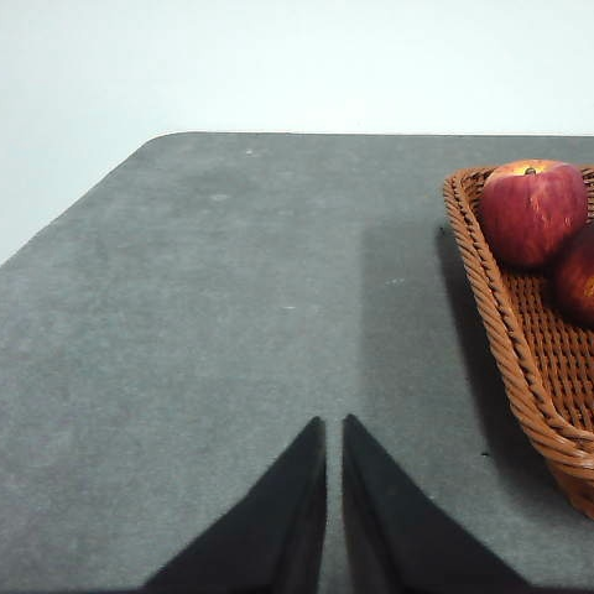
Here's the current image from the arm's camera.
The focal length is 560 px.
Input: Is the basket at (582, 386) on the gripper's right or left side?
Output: right
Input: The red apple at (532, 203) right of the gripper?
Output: Yes.
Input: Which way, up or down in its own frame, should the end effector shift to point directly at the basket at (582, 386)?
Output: down
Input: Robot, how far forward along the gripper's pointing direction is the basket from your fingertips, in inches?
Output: 6.0
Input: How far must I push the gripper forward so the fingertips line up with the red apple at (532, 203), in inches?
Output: 9.7
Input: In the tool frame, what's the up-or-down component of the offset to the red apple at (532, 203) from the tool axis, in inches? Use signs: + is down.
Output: -0.1
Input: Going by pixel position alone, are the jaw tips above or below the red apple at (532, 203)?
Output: Below.
